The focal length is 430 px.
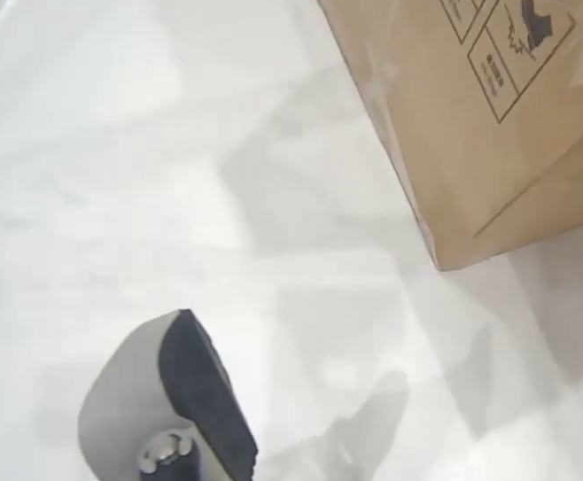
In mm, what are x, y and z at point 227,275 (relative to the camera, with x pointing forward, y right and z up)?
(241, -33, -19)

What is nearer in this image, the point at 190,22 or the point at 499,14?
the point at 499,14

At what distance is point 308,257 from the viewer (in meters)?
0.247

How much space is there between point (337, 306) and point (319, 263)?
0.089 ft

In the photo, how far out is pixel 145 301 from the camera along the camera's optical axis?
235 millimetres

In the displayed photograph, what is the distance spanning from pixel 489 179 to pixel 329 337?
0.116 meters

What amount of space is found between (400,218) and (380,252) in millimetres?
27

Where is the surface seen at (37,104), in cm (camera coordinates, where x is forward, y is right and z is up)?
(27.6, -13.2, 7.0)

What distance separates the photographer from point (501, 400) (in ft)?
0.712

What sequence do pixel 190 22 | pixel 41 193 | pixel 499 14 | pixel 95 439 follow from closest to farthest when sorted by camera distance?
1. pixel 95 439
2. pixel 499 14
3. pixel 41 193
4. pixel 190 22

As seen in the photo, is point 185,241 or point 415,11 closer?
point 415,11

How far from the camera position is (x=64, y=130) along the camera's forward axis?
0.270 metres

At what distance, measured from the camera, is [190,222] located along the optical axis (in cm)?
25.2

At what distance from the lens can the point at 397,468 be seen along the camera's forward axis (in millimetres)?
202

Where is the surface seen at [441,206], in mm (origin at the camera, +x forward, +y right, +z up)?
(230, 82, 20)

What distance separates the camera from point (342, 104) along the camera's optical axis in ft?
0.947

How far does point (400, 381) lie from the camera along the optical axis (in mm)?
221

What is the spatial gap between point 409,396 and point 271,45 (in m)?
0.235

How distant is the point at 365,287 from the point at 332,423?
7.8 centimetres

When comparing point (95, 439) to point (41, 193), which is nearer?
point (95, 439)

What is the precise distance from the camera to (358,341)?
22.9cm

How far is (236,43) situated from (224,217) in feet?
0.385

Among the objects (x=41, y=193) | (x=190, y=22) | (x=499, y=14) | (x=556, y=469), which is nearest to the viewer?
(x=499, y=14)
